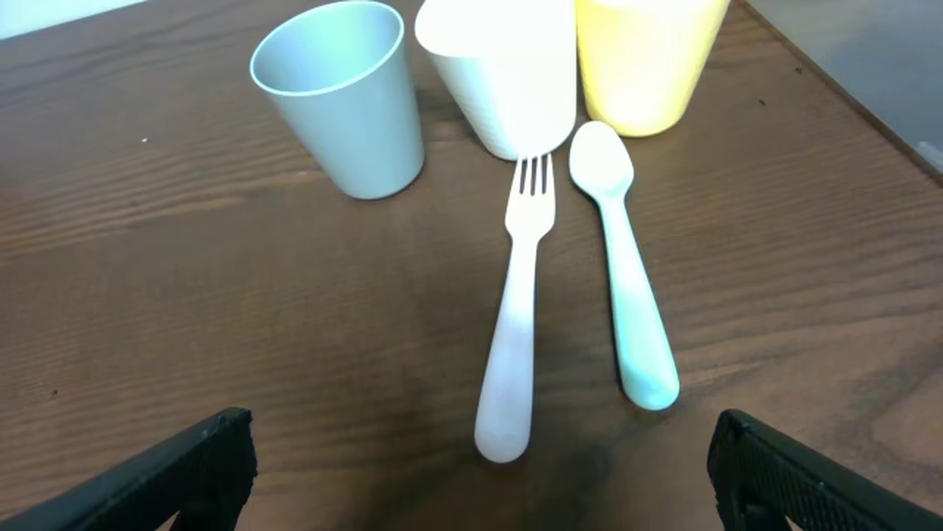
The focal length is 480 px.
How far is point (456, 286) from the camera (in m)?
0.239
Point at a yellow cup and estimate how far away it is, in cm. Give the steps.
Location: (643, 37)
Edge pixels: (581, 67), (702, 67)
Size in pixels = 702 − 581 = 121 px
Real size ≈ 6.0 cm
Depth = focal length × real size ÷ size in pixels = 480 × 6.0 ÷ 121 = 23.8 cm
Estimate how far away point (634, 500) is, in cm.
17.4
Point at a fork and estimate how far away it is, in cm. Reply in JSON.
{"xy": [506, 404], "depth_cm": 19.2}
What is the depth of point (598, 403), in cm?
19.6
